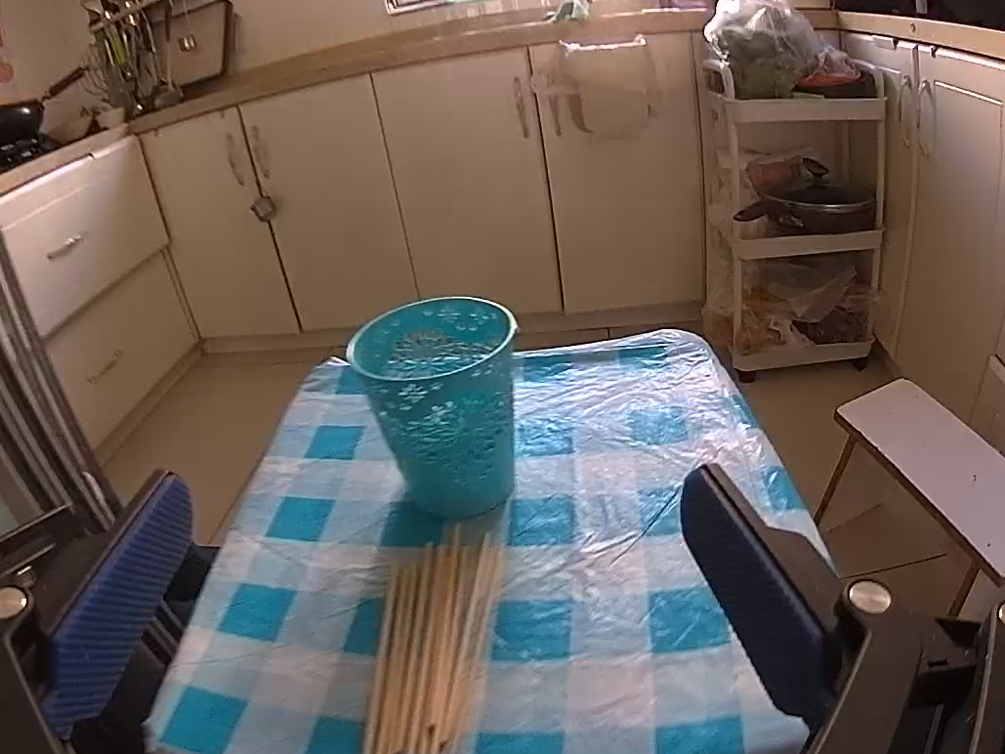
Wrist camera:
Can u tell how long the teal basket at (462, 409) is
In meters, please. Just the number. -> 0.187
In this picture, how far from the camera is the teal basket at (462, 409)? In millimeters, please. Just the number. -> 443
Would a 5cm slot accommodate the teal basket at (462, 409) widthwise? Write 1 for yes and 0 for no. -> 0
